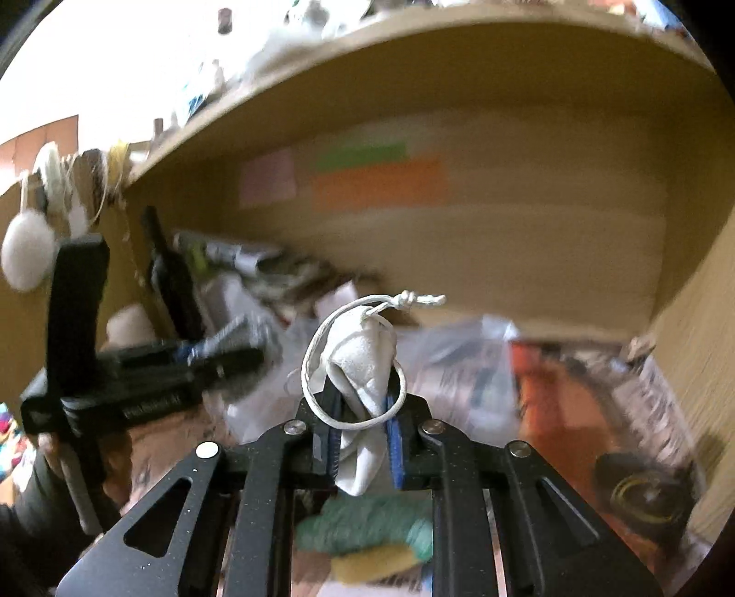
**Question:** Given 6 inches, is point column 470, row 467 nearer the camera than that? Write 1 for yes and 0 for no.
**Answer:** 1

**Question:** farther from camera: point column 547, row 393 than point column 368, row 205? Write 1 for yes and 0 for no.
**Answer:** 0

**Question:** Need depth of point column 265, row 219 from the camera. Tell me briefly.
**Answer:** Estimated at 19 inches.

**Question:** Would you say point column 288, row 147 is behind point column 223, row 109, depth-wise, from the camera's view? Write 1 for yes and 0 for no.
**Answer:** 1

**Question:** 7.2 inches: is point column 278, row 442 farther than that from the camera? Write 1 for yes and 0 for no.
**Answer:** 0

